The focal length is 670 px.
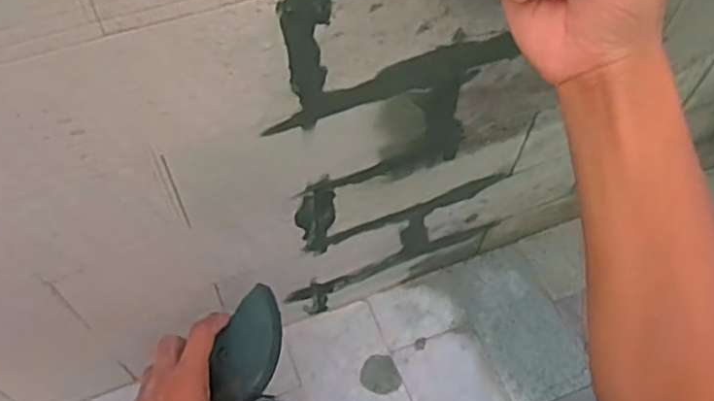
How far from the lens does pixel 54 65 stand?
332mm

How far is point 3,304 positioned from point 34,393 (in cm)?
20.2

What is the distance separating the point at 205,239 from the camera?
0.523 meters

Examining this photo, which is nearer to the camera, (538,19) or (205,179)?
(538,19)

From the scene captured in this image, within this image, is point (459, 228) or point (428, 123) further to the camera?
point (459, 228)

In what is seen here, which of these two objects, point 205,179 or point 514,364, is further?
point 514,364

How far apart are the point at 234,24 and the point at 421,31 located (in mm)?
122

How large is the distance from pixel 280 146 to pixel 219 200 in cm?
6.5

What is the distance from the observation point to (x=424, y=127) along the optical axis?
511mm

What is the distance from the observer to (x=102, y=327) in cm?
56.9

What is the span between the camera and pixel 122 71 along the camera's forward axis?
1.153ft

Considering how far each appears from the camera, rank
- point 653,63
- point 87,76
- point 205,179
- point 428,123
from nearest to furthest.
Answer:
point 653,63, point 87,76, point 205,179, point 428,123

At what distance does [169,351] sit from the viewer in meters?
0.537

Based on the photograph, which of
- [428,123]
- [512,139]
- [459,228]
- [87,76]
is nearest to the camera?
[87,76]

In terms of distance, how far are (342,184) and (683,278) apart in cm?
28.5

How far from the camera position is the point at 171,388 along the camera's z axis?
1.661 ft

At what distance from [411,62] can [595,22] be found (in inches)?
6.22

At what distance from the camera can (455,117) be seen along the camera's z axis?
52.2 centimetres

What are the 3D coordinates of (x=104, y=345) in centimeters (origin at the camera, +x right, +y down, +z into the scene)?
(-22.6, 12.9, 60.6)

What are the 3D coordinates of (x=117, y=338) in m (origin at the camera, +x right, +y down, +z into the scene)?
(-0.215, 0.124, 0.608)

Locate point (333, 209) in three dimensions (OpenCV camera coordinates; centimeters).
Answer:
(-2.0, 0.7, 56.6)

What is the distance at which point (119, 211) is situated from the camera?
0.449m

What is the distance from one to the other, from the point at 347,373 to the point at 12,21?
507 millimetres
